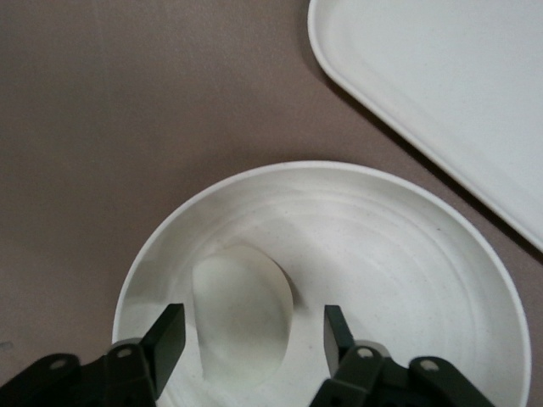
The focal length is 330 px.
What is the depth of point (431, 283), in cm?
16.3
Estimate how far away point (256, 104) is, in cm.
16.6
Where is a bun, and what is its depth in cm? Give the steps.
Position in the image: (243, 315)
Edge pixels: (234, 246), (255, 386)
Apparent size = √((255 − 234)² + (386 − 246)²) = 142 px
True size ≈ 6.0 cm
Distance from the camera = focal length × true size / apparent size = 330 × 6.0 / 142 = 13.9 cm
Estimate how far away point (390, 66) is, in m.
0.16
